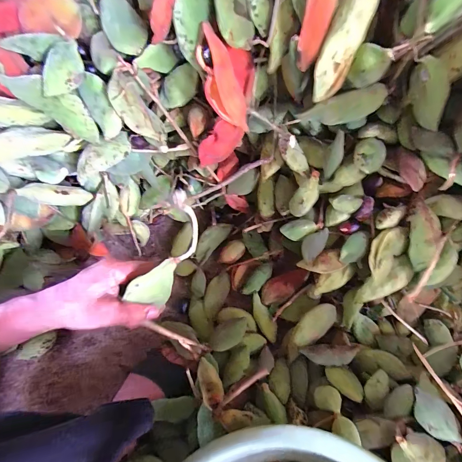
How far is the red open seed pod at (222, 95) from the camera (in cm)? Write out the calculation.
Edges: (208, 22), (211, 167)
Actual size ≈ 18.3 cm
Size in the image = sqrt((211 - 208)^2 + (167 - 22)^2) = 145 px
Focal length ≈ 290 px
Depth = focal length * actual size / size in the image = 290 * 18.3 / 145 = 36.6 cm
